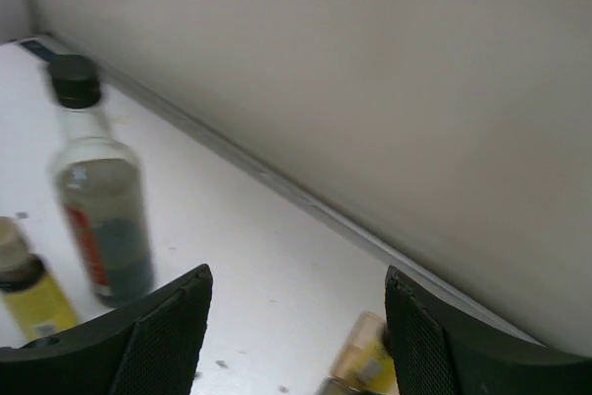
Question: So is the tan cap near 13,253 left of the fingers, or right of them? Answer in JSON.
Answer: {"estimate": "left"}

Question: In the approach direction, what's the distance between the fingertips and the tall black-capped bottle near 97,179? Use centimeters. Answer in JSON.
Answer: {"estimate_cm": 12.4}

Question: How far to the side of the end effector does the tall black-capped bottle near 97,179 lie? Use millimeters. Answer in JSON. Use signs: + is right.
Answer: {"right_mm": -152}

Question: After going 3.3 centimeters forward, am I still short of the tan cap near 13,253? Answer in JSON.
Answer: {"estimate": true}

